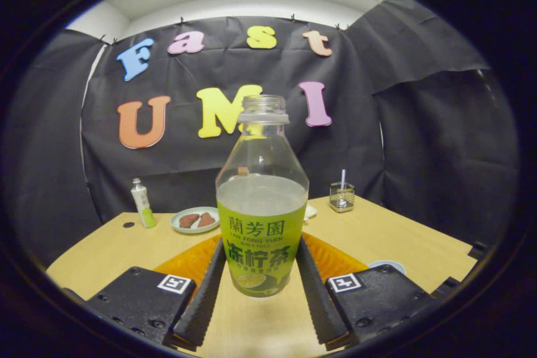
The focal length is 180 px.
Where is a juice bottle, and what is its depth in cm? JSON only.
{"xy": [261, 178], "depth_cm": 9.9}
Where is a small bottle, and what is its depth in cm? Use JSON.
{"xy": [138, 190], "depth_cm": 47.8}
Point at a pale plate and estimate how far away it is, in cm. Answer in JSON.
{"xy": [193, 229], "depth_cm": 48.7}
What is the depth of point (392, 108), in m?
0.74
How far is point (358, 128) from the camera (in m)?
0.90
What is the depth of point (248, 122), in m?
0.10
